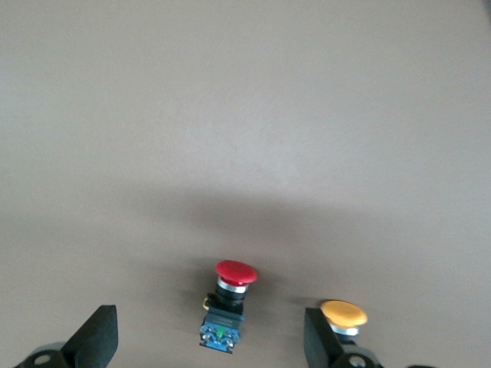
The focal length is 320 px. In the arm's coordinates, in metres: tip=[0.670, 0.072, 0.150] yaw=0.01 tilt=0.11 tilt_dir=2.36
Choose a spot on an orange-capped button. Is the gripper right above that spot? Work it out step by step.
Orange-capped button: pixel (345, 316)
Going straight down, the gripper lands at: (234, 253)
Gap right in the image ≈ 0.101 m
Gap up in the image ≈ -0.053 m
Image right, in the arm's axes = (cos(yaw), sin(yaw)) = (cos(0.01), sin(0.01)) = (1.000, 0.010)
Image up, in the arm's axes = (-sin(yaw), cos(yaw)) = (-0.010, 1.000)
Move = gap right × image right + gap up × image up = 0.101 × (1.000, 0.010) + (-0.053) × (-0.010, 1.000) = (0.102, -0.052) m
Target = tip + move = (0.670, 0.072) + (0.102, -0.052) = (0.772, 0.020) m
Length of the move = √(0.102² + (-0.052)²) = 0.114 m
Lined up (within 0.02 m)? 0.114 ≥ 0.02, so no
